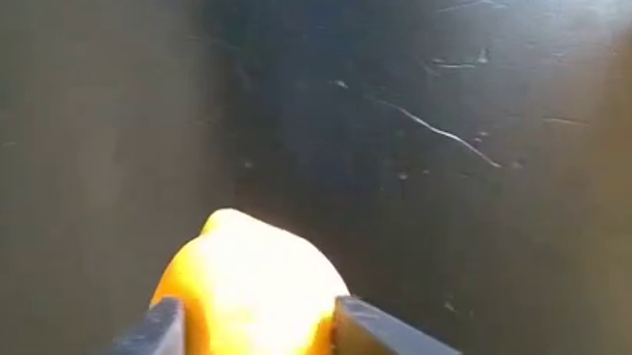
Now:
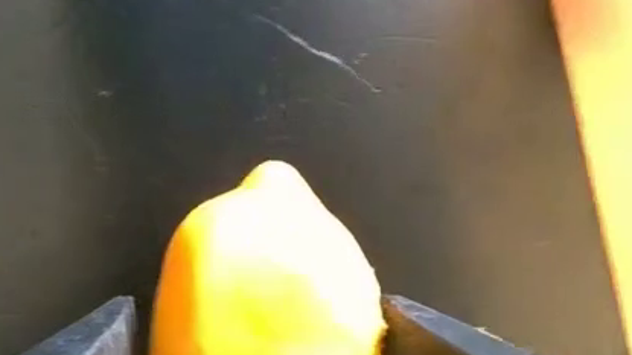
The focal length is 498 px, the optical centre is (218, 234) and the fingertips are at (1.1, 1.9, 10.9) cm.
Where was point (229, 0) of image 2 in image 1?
[357, 89]
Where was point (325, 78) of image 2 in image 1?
[445, 153]
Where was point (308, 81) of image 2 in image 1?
[429, 156]
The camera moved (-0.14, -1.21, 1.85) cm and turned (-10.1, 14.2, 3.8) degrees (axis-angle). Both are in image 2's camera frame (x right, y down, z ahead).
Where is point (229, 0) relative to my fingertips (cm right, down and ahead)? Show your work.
In image 1: (357, 89)
Lens distortion: small
Corrected for the turn = (357, 89) rotated by (10.1, -14.2, -3.8) degrees = (222, -11)
Parallax in y = -11 - 0 = -11 px
Pixels from centre = -11 - 234 = -245 px
Depth = (focal length * move down - pixels from centre * move ahead) / parallax = (498 * (-1.21) - (-245) * 1.85) / (-11) = (-602.58 - (-453.25)) / (-11) = -149.33 / (-11) = 13.6 cm
Right of the camera = (x - centre x) * depth / focal length = (229 - 218) * 13.6 / 498 = 0.3 cm
Down from the camera = (y - centre y) * depth / focal length = (0 - 234) * 13.6 / 498 = -6.4 cm
From the fingertips = (right, down, depth) - fingertips = (0.3, -6.4, 13.6) - (1.1, 1.9, 10.9) = (-0.8, -8.3, 2.7) cm
Is that point where the fingertips would close? no
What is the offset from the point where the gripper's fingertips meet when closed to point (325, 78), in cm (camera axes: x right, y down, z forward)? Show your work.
In image 1: (445, 153)
Lens distortion: small
Corrected for the turn = (445, 153) rotated by (10.1, -14.2, -3.8) degrees = (307, 58)
Parallax in y = 58 - 78 = -20 px
Pixels from centre = 58 - 234 = -176 px
Depth = (focal length * move down - pixels from centre * move ahead) / parallax = (498 * (-1.21) - (-176) * 1.85) / (-20) = (-602.58 - (-325.6)) / (-20) = -276.98 / (-20) = 13.8 cm
Right of the camera = (x - centre x) * depth / focal length = (325 - 218) * 13.8 / 498 = 3.0 cm
Down from the camera = (y - centre y) * depth / focal length = (78 - 234) * 13.8 / 498 = -4.3 cm
From the fingertips = (right, down, depth) - fingertips = (3.0, -4.3, 13.8) - (1.1, 1.9, 10.9) = (1.9, -6.2, 2.9) cm
Is that point where the fingertips would close? no
